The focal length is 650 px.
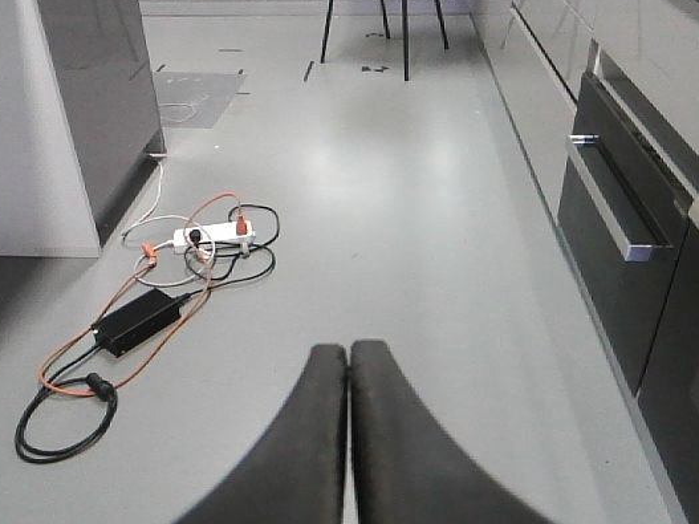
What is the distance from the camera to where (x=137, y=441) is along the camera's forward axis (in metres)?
1.273

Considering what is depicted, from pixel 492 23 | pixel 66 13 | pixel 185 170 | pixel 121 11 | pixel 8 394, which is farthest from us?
pixel 492 23

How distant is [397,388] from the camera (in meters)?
0.099

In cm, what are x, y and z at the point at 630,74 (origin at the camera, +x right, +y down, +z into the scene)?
(50.6, -33.7, 117.3)

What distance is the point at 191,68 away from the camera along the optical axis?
10.053ft

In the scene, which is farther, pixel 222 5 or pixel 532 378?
pixel 222 5

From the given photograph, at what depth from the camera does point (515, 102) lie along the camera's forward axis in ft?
7.598

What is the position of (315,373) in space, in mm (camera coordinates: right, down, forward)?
(-6, 18, 107)

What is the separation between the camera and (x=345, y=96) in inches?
107.64

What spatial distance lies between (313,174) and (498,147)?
0.665 metres

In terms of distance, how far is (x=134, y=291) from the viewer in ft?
5.407

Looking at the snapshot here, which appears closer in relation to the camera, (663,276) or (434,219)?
(663,276)

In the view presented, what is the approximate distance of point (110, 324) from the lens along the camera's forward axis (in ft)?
4.820

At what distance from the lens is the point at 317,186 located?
2091 millimetres

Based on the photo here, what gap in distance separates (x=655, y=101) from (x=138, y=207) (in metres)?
1.477

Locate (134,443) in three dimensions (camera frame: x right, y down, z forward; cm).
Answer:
(-40.5, 34.1, 126.7)

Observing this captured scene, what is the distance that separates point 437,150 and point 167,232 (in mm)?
977

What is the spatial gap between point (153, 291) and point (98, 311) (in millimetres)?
143

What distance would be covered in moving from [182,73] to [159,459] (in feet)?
7.179

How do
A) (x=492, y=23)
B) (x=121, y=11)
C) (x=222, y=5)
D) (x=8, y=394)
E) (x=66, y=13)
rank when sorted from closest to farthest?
(x=8, y=394), (x=66, y=13), (x=121, y=11), (x=492, y=23), (x=222, y=5)

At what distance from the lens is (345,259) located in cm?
175.5

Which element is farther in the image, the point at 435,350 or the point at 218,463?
the point at 435,350

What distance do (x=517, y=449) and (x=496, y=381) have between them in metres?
0.170
